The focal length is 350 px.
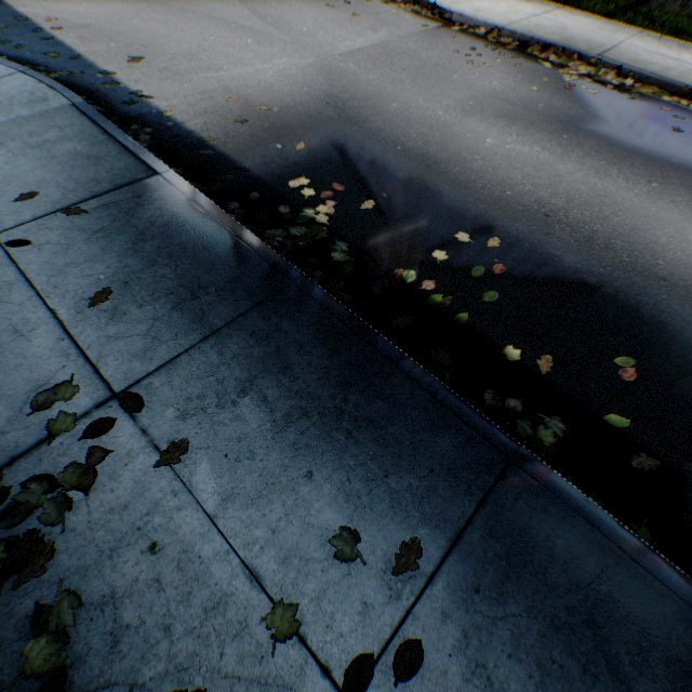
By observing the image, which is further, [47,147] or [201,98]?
[201,98]

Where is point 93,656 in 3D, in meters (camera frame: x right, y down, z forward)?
(-1.01, 1.25, 1.39)

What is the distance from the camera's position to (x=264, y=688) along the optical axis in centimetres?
138

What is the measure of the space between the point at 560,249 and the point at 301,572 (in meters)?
3.56

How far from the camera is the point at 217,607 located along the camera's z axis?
1.51 m

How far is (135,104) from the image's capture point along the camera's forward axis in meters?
4.34

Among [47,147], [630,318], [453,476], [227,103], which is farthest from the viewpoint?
[227,103]

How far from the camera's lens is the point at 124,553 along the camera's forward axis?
159cm

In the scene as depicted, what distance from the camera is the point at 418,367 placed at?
228 centimetres

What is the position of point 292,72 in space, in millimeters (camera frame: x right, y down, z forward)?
(-820, -4183, 5301)

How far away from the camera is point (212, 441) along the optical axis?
6.23 ft

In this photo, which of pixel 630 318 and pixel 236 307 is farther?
pixel 630 318

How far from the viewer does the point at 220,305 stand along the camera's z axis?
7.97ft

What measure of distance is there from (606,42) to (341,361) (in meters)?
9.25

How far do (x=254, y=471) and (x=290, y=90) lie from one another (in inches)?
210

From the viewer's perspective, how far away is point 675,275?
10.9 feet

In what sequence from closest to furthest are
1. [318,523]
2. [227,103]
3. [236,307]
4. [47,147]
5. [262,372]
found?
[318,523], [262,372], [236,307], [47,147], [227,103]

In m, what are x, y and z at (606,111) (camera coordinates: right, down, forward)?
(4.07, -3.67, 5.42)

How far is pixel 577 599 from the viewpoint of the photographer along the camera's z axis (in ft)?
5.33

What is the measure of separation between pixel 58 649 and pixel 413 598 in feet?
4.83

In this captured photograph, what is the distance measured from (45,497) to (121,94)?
5.08m

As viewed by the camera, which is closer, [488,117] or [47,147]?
[47,147]

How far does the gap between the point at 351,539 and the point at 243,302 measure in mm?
1656
